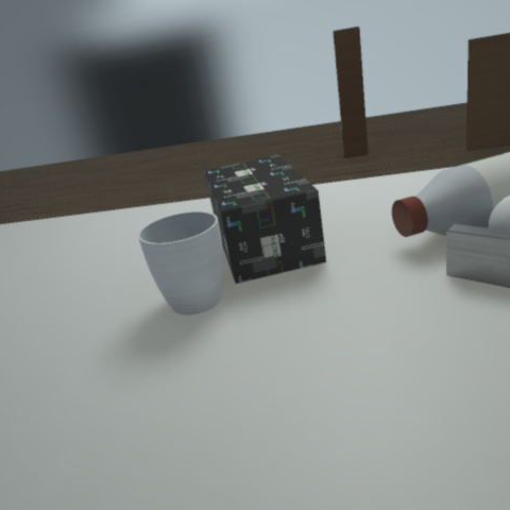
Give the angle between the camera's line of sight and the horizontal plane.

25°

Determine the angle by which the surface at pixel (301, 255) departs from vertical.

0°

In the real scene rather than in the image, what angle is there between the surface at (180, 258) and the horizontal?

88°

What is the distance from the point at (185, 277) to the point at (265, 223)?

0.08 meters

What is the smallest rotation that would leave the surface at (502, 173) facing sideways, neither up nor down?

52°

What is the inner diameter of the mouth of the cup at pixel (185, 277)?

0.05 meters

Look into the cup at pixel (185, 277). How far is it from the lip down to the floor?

0.06 meters

